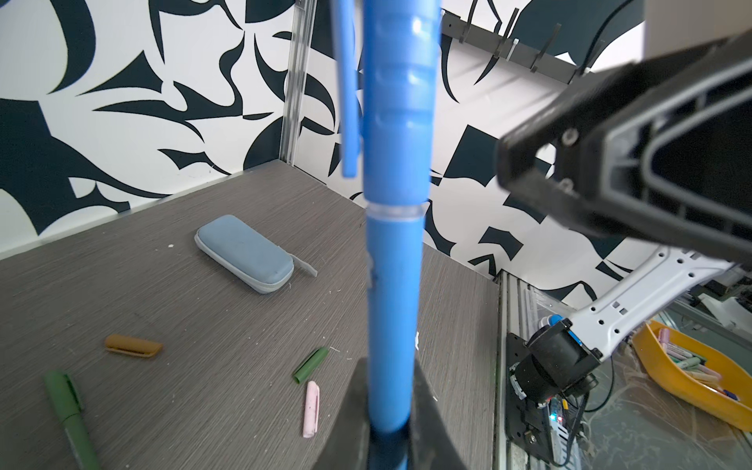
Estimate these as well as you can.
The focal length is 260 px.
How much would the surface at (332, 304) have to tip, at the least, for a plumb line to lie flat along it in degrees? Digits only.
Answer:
90
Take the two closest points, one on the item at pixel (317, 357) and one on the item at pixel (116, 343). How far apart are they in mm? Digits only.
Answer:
167
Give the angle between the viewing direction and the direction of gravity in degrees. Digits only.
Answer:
54
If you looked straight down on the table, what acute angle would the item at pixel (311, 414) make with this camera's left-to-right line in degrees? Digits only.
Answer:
78
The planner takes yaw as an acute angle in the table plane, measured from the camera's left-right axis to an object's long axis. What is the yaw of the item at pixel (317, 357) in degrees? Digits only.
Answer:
54
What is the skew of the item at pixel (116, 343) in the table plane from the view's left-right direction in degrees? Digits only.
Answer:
2
